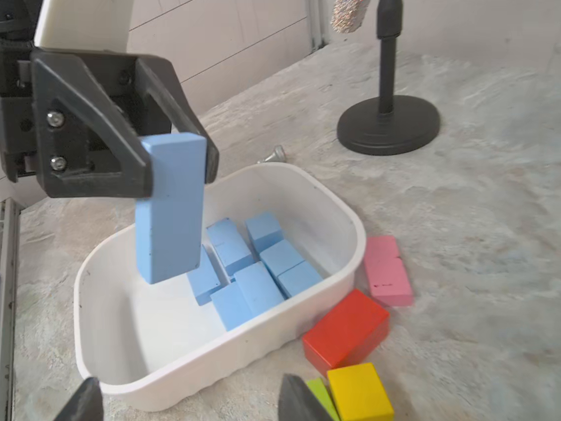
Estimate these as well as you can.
what depth is point 202,402 at
A. 0.269 m
B. 0.151 m
A. 0.269 m

Point 306,76 and the single tray at pixel 242,349: which one is nearer to the camera?
A. point 306,76
B. the single tray at pixel 242,349
B. the single tray at pixel 242,349

Tell me the distance between the white plastic tray at pixel 356,241 and the single tray at pixel 242,349.
A. 0.117 m
B. 0.199 m
A. 0.117 m

Tell me how far it is between point 433,49 and the long matte sky-blue brick at pixel 169,214.
A. 0.401 m
B. 0.611 m
B. 0.611 m

